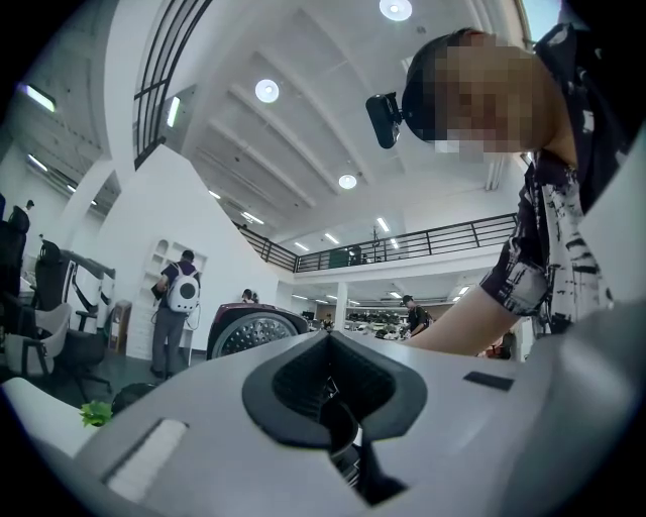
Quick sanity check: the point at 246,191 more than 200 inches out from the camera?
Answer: yes
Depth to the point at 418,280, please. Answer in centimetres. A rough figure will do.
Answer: 388 centimetres
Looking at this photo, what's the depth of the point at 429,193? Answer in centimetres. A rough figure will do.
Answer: 446 centimetres
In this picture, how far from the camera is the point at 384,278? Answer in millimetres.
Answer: 4144 millimetres
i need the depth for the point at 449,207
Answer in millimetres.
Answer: 3976 millimetres
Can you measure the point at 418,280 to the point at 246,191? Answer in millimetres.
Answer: 7921 millimetres
